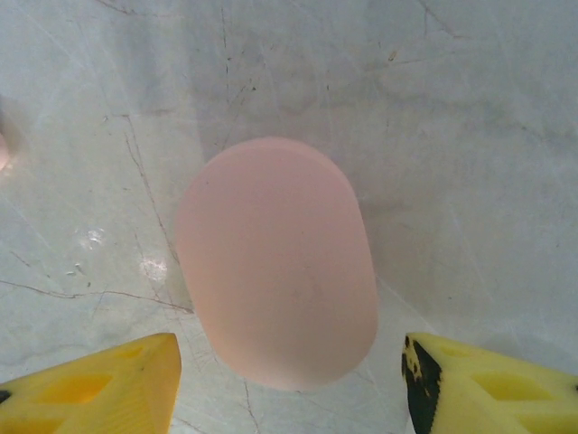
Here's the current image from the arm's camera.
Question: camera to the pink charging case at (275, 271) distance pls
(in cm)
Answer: The camera is 7 cm from the pink charging case at (275, 271).

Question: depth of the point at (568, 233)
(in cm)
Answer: 9 cm.

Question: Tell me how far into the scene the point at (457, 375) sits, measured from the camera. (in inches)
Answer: Roughly 3 in from the viewpoint.

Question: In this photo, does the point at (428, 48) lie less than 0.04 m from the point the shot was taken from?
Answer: No.

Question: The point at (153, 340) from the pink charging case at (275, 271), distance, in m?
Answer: That's roughly 0.04 m.

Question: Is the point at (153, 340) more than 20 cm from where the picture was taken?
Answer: No.

